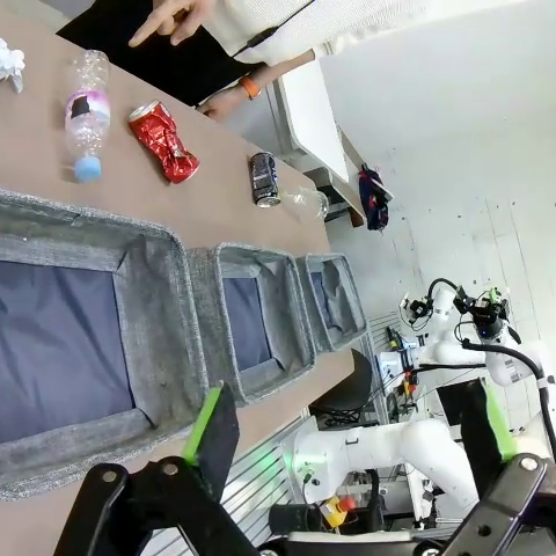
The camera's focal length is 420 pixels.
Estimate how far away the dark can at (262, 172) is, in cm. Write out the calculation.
Actual size ≈ 11.6 cm
Edge pixels: (260, 153), (268, 206)
Size in the image = √((268 - 260)² + (206 - 153)²) = 54 px
Distance = focal length · actual size / size in the image = 420 · 11.6 / 54 = 90.2 cm
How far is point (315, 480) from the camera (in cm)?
100.7
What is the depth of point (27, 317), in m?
0.324
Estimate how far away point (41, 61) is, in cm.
37.1
